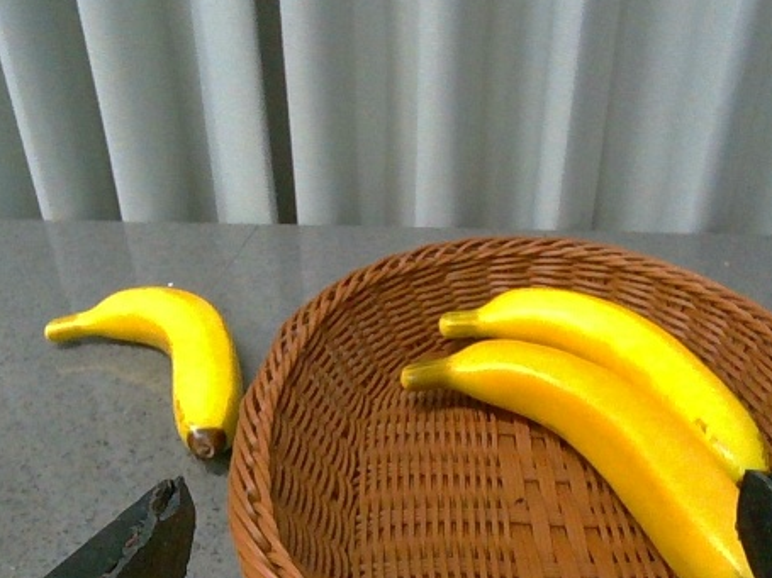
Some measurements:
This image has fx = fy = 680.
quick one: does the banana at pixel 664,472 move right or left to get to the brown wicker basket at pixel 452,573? left
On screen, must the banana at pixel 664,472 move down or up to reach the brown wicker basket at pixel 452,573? down
